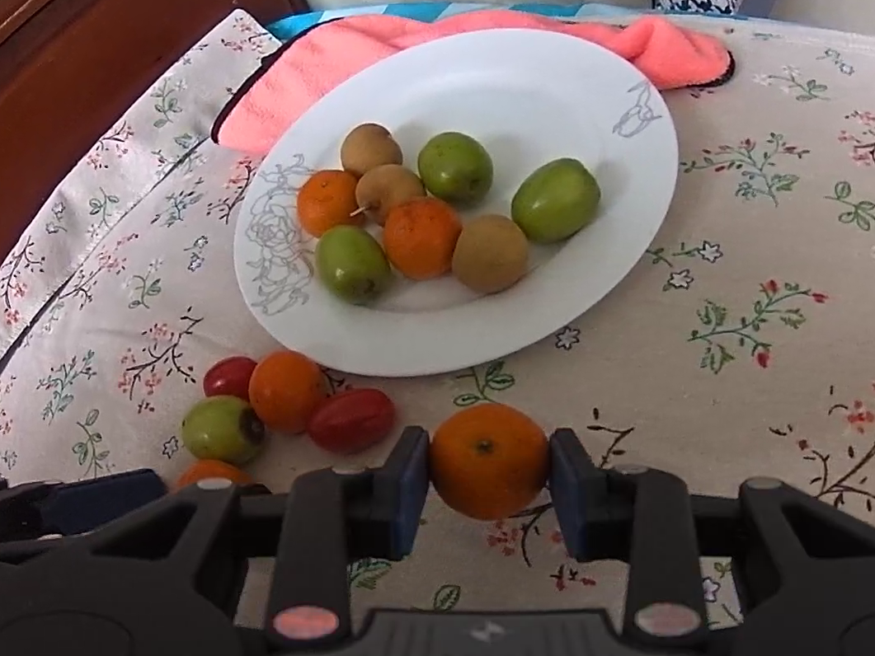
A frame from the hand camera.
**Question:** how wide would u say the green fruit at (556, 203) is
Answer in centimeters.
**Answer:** 3.3 cm

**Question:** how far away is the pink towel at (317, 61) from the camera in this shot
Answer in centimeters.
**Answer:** 34.4 cm

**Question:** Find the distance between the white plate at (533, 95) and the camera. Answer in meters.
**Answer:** 0.287 m

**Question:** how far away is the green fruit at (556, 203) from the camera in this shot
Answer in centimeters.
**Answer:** 22.2 cm

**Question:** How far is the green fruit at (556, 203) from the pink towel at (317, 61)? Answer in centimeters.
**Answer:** 20.8 cm

